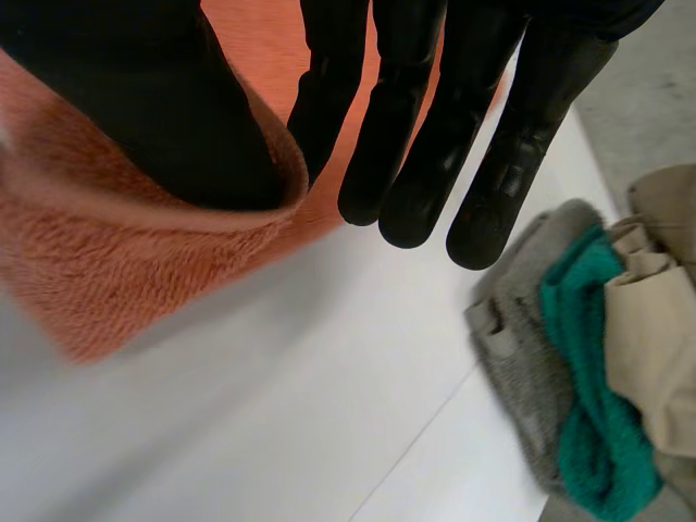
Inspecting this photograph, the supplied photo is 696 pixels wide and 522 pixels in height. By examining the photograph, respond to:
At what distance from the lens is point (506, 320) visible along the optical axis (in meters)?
0.285

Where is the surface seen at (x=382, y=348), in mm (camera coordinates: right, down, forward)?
(22, 53, 250)

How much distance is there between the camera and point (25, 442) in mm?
140

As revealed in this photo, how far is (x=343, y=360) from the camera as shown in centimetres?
23.1

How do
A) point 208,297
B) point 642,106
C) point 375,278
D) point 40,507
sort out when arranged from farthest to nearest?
1. point 642,106
2. point 375,278
3. point 208,297
4. point 40,507

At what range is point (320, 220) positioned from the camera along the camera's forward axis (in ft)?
0.789

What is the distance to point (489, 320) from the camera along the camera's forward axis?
0.974 feet

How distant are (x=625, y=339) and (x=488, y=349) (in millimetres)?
88

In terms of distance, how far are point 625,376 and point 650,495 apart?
9.1 centimetres

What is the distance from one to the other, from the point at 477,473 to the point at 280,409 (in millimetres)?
160

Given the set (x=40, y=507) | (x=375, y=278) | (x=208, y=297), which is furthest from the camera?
(x=375, y=278)

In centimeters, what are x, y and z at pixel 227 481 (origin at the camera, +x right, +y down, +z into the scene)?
(-4.8, 9.3, 17.7)

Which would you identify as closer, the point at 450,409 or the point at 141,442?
the point at 141,442

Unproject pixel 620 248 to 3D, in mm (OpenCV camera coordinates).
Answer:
(169, -6, 260)

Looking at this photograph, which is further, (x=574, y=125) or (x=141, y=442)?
(x=574, y=125)

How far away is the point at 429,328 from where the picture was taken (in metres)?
0.281

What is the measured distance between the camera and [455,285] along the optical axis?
0.311m

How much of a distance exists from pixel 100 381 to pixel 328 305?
113 millimetres

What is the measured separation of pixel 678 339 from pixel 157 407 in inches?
9.74

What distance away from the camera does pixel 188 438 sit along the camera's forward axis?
0.171 m

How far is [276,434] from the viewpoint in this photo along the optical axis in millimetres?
196

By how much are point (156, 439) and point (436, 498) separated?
17.1 centimetres

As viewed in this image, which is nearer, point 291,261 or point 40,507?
point 40,507
